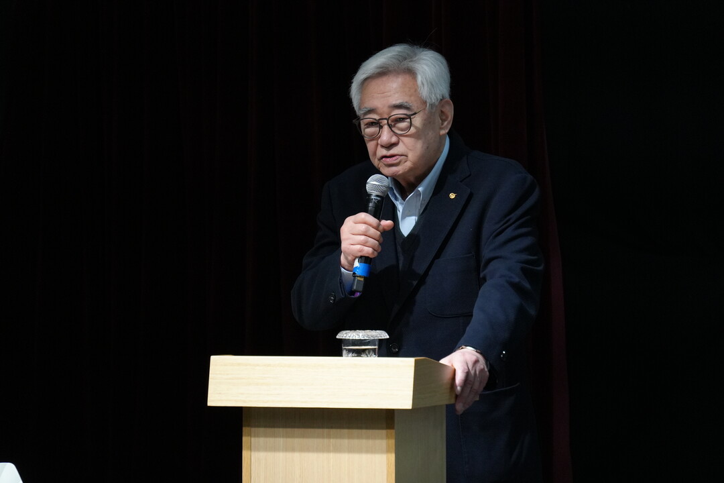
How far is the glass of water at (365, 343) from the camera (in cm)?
1010.1
